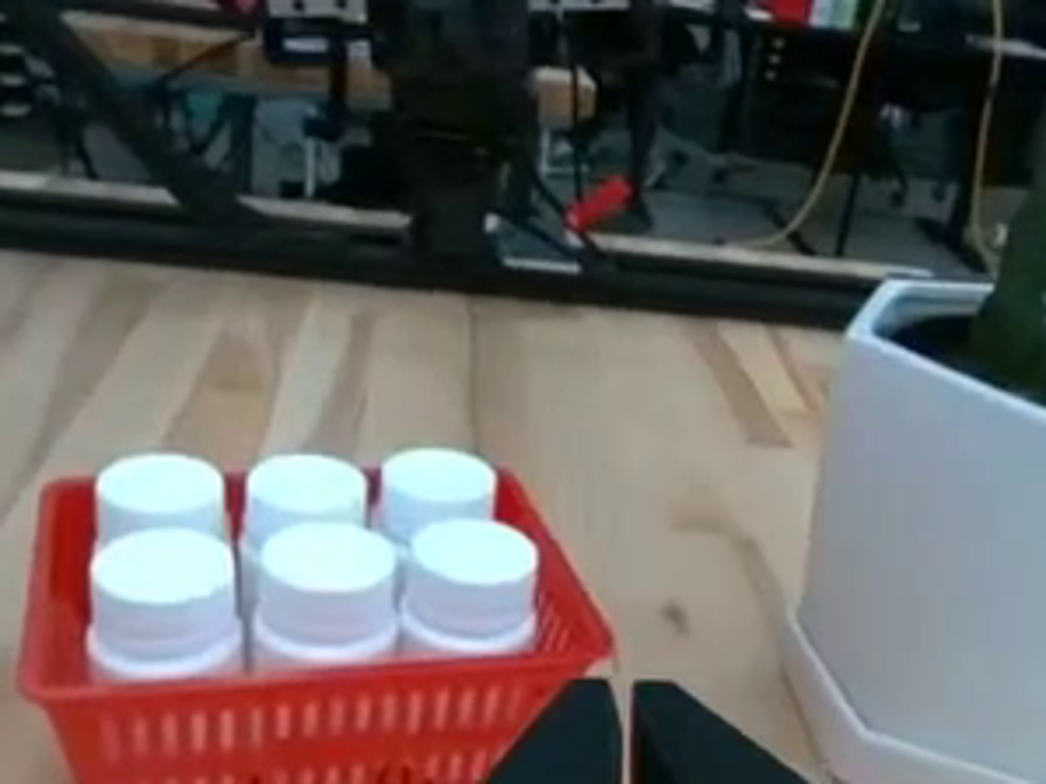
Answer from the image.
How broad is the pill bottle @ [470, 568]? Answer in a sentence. The breadth of the pill bottle @ [470, 568] is about 3.4 centimetres.
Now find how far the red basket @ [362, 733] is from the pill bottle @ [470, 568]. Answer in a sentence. From the pill bottle @ [470, 568] to the red basket @ [362, 733] it is 5.3 centimetres.
